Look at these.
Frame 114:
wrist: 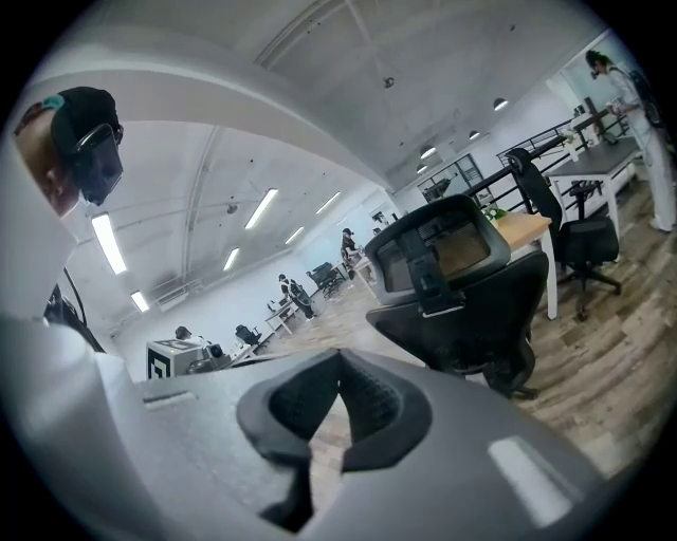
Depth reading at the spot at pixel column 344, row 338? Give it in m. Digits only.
2.61
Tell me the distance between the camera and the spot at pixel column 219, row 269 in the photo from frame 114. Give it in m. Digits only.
5.05
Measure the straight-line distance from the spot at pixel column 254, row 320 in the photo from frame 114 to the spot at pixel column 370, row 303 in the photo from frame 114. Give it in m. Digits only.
4.56
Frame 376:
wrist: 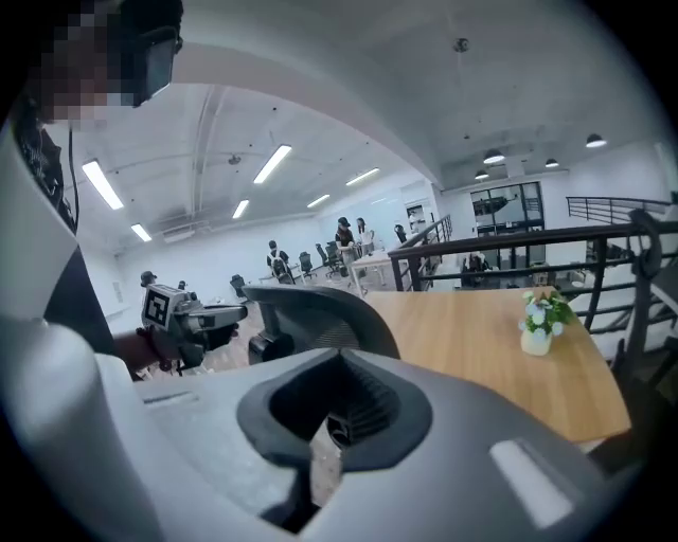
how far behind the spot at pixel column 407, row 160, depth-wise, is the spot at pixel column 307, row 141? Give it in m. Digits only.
1.00
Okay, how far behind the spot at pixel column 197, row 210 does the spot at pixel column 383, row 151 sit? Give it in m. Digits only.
0.70
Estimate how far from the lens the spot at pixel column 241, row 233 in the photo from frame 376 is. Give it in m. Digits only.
5.42
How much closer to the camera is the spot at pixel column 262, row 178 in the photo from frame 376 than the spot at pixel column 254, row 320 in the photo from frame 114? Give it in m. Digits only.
2.68
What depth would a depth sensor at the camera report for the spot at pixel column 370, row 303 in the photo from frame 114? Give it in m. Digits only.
3.28
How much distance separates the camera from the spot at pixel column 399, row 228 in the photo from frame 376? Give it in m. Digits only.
3.09
